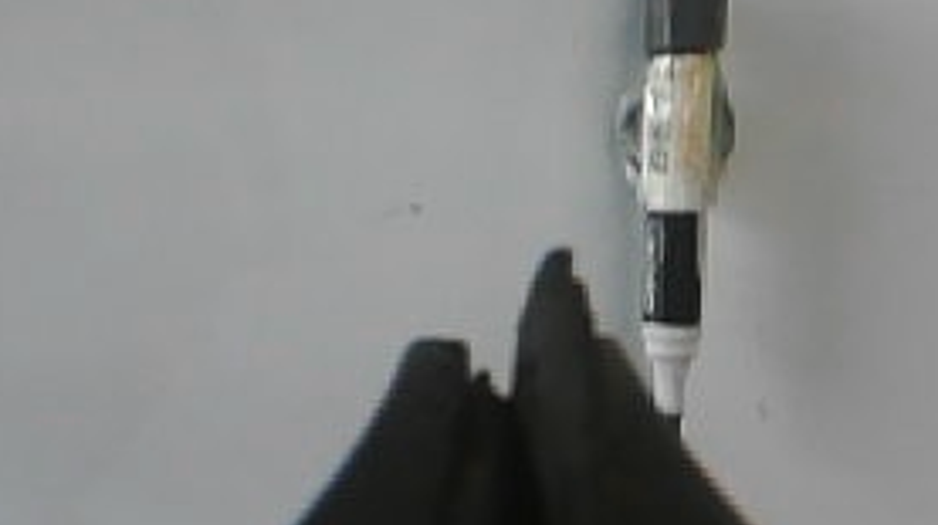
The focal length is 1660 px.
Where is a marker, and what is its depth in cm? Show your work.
Pixel: (689, 127)
Opposite edges: (638, 155), (726, 155)
Span in pixels = 726 - 638 = 88 px
Actual span ≈ 2.3 cm
Distance = focal length * actual span / span in pixels = 1660 * 2.3 / 88 = 43.4 cm
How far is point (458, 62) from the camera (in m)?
0.42
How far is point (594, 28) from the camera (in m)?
0.42
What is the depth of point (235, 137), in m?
0.43
